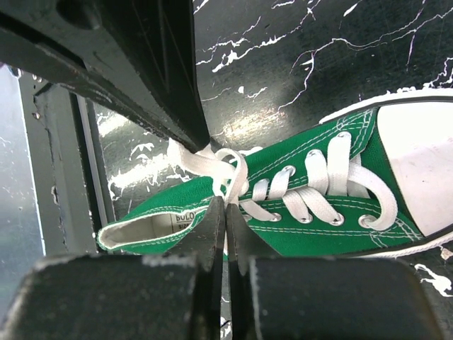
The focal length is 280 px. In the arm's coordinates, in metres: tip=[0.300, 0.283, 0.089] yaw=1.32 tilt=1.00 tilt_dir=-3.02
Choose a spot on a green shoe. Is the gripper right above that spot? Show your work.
Green shoe: pixel (359, 185)
Going straight down, the gripper lands at: (277, 200)
Offset right in the picture ≈ 0.063 m
Offset up in the picture ≈ 0.012 m
Picture right, in the arm's axes = (cos(yaw), sin(yaw)) = (cos(1.32), sin(1.32)) = (0.248, 0.969)
Picture up, in the arm's axes = (-sin(yaw), cos(yaw)) = (-0.969, 0.248)
Move = offset right · picture right + offset up · picture up = 0.063 · (0.248, 0.969) + 0.012 · (-0.969, 0.248) = (0.004, 0.064) m
New position = tip + move = (0.300, 0.283) + (0.004, 0.064) = (0.304, 0.347) m
Distance to move = √(0.004² + 0.064²) = 0.064 m
Lined up (within 0.02 m)? 0.064 ≥ 0.02, so no
